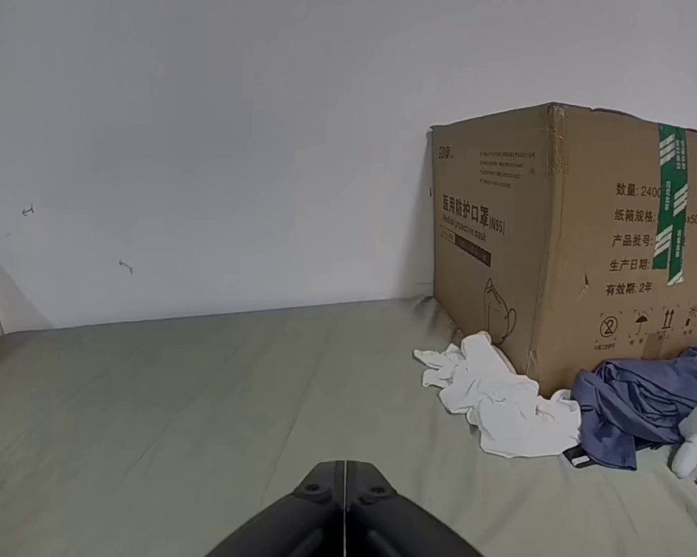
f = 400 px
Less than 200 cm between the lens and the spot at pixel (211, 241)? yep
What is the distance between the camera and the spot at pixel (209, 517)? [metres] 0.43 m
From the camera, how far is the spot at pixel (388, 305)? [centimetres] 114 cm
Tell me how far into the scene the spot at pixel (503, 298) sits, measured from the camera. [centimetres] 72 cm
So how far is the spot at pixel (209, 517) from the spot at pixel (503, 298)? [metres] 0.61 m
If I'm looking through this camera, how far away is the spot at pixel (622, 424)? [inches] 20 in
